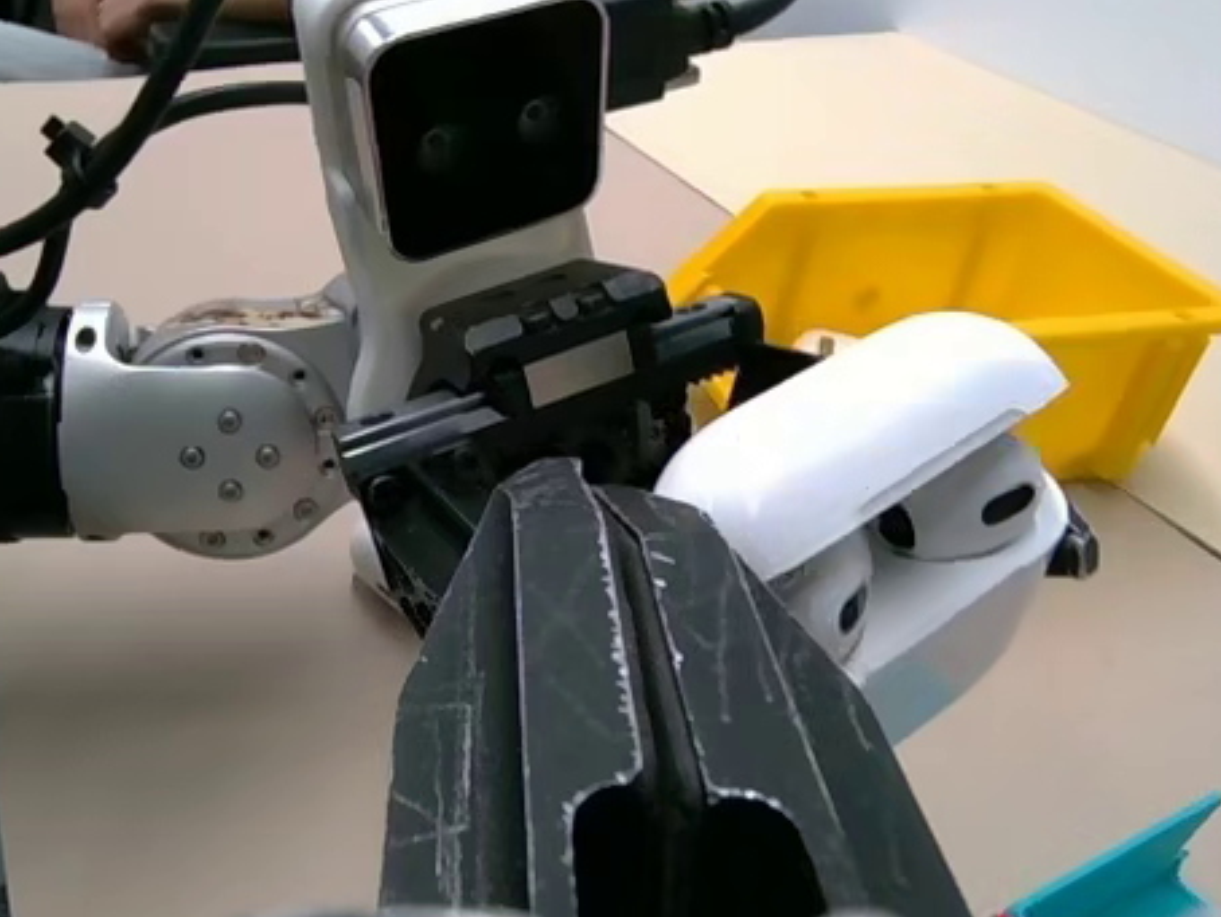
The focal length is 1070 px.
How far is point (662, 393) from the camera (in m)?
0.187
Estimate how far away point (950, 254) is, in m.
0.445
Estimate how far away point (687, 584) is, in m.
0.073
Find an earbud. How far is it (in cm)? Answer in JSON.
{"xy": [969, 512], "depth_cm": 12.6}
